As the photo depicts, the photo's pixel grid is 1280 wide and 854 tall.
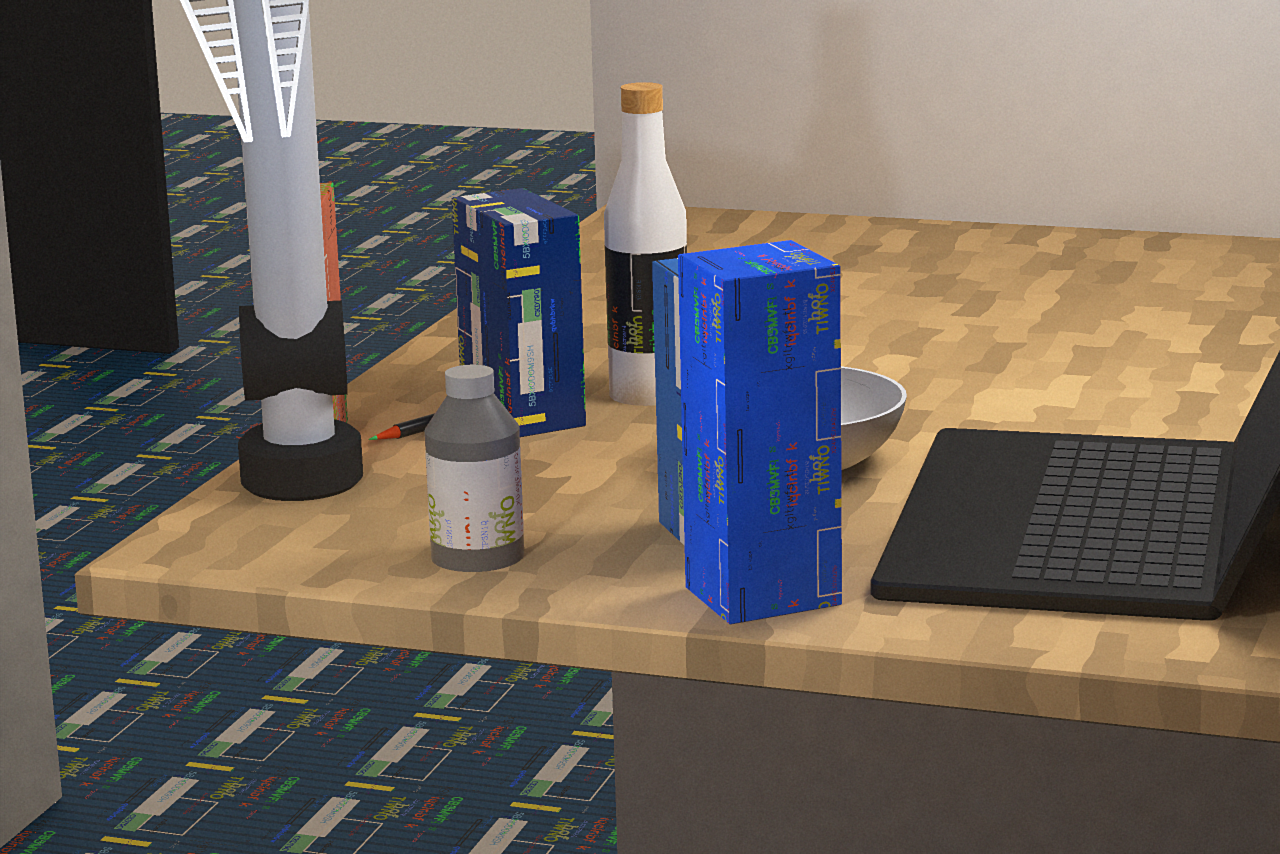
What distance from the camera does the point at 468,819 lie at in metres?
3.170

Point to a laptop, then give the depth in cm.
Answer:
(1086, 519), 180.1 cm

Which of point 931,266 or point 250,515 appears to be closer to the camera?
point 250,515

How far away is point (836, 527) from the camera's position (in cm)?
169.1

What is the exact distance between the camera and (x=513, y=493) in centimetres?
177.6

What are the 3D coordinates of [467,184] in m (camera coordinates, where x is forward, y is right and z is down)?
(6.145, -0.371, -0.521)

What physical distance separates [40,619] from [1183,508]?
5.563 feet

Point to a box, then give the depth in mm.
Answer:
[522, 304], 2003 mm

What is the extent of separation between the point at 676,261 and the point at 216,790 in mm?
1633

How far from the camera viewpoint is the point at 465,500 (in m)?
1.763

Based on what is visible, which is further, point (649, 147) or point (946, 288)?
point (946, 288)

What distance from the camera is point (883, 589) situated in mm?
1709

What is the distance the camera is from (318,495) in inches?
75.26

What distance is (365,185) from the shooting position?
6162 millimetres

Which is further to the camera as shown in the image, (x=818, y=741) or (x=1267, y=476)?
(x=818, y=741)

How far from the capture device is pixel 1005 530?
5.867 feet

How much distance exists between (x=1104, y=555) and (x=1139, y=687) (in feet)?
0.537

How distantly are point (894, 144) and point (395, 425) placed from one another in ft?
2.432

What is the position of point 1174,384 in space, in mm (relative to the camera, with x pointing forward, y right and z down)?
(2110, 395, -31)
